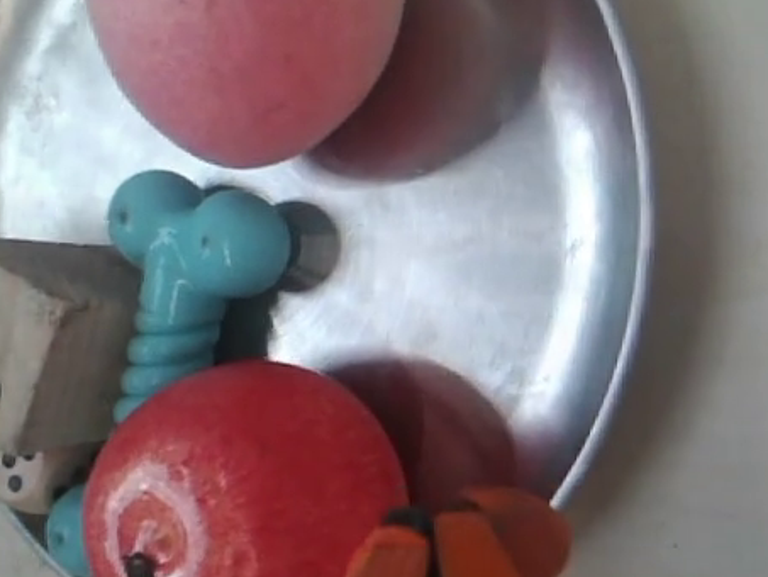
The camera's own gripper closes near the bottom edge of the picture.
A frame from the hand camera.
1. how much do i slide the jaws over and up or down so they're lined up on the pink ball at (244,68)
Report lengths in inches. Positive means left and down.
[1.7, -2.5]
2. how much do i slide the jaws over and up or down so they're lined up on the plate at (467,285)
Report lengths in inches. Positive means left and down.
[-0.4, -0.2]
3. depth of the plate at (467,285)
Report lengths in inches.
9.3
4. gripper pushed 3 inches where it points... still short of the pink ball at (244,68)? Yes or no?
yes
